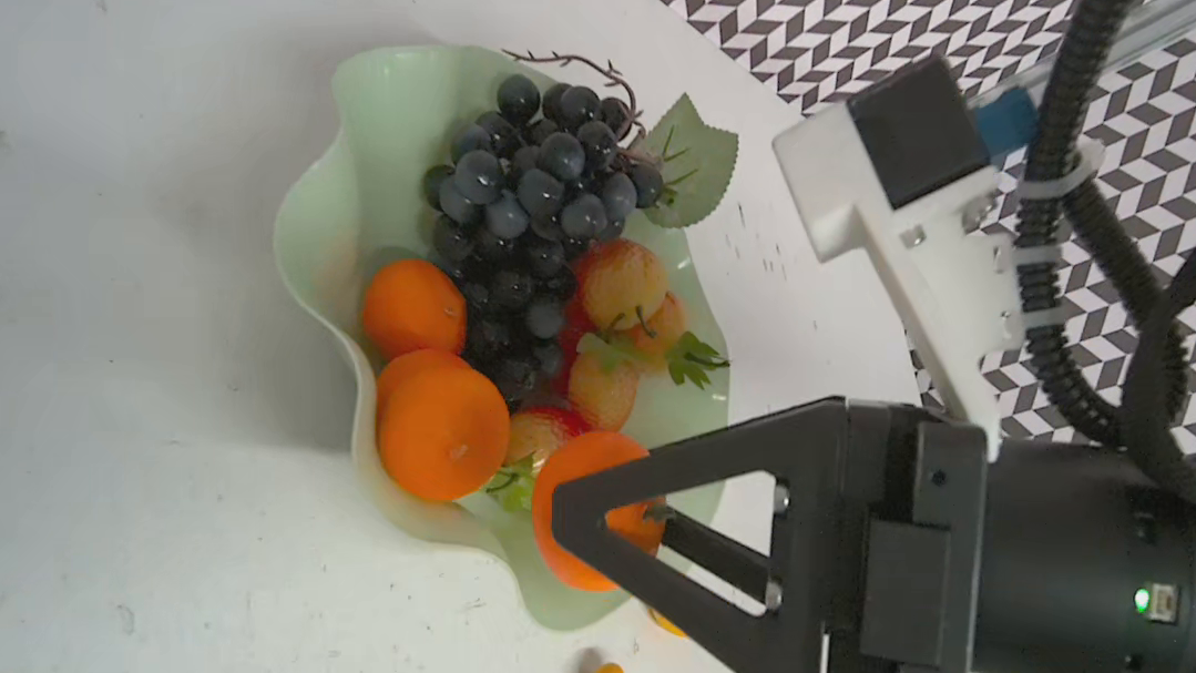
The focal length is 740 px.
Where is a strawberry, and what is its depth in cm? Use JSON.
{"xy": [620, 272], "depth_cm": 32.4}
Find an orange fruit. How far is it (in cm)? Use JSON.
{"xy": [412, 313], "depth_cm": 28.4}
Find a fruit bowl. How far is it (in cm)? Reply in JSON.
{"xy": [354, 221], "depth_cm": 26.9}
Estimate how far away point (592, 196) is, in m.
0.295
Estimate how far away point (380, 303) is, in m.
0.284
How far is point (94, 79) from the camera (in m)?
0.251
